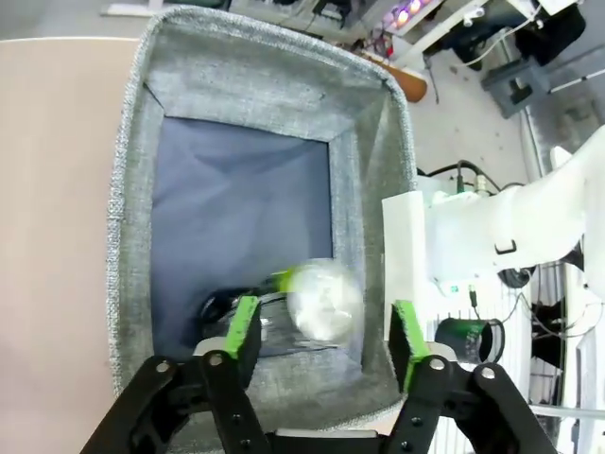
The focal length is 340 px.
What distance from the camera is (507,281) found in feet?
2.042

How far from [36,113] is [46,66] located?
0.053 meters

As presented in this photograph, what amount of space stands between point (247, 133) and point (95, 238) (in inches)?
6.33

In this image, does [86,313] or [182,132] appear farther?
[182,132]

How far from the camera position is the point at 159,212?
0.842 ft

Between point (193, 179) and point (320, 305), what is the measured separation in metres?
0.159

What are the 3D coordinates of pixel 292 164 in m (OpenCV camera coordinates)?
(-0.010, -0.063, 0.317)

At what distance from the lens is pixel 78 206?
23.8 centimetres

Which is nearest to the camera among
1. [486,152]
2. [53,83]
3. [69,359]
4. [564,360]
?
[69,359]

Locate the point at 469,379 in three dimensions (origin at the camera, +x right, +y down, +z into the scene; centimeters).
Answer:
(5.5, 4.9, 9.7)

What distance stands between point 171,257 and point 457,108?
1921 mm

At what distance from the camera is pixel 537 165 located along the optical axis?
2.040 meters

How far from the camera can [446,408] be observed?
98 mm

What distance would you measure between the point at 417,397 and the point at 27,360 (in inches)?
11.03

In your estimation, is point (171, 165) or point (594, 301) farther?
point (594, 301)

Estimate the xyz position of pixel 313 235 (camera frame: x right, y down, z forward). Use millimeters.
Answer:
(10, 3, 316)

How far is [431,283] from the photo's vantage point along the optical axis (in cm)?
54.1

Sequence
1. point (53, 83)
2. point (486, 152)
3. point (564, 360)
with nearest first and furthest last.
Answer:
point (53, 83) → point (564, 360) → point (486, 152)

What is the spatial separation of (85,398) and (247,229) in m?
0.200

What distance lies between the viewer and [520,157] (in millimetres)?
2012

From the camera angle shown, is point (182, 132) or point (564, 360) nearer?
point (182, 132)

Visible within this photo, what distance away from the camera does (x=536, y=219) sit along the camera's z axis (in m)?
0.361

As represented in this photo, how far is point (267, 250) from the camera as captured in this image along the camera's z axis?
295mm
